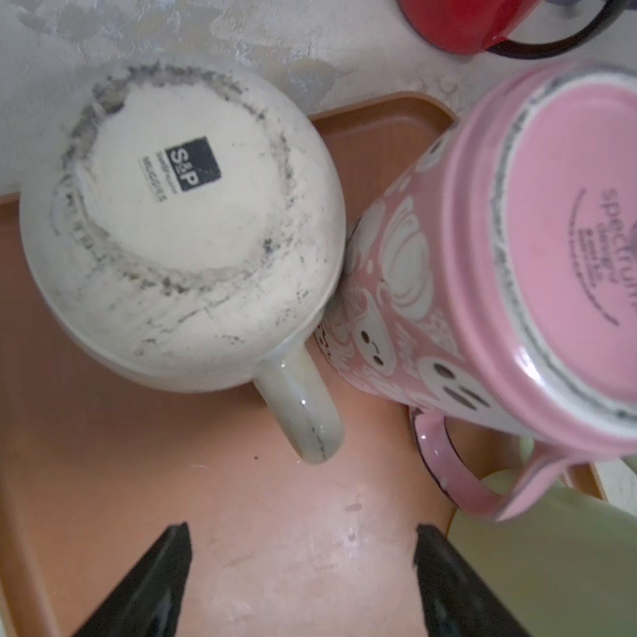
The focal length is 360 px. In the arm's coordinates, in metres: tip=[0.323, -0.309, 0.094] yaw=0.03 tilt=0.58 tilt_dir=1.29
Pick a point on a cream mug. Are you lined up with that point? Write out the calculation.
Cream mug: at (178, 221)
Where the gripper would land: (268, 436)
Error right in the image ≈ -0.031 m
Error up in the image ≈ 0.070 m
Image right, in the arm's axes = (cos(yaw), sin(yaw)) = (cos(0.03), sin(0.03)) = (1.000, 0.030)
Image up, in the arm's axes = (-sin(yaw), cos(yaw)) = (-0.030, 1.000)
Move = error right × image right + error up × image up = -0.031 × (1.000, 0.030) + 0.070 × (-0.030, 1.000) = (-0.033, 0.069) m
Goal = tip + move = (0.323, -0.309) + (-0.033, 0.069) = (0.290, -0.240) m
Length of the move = √((-0.033)² + 0.069²) = 0.076 m
Lined up (within 0.02 m)? 0.076 ≥ 0.02, so no
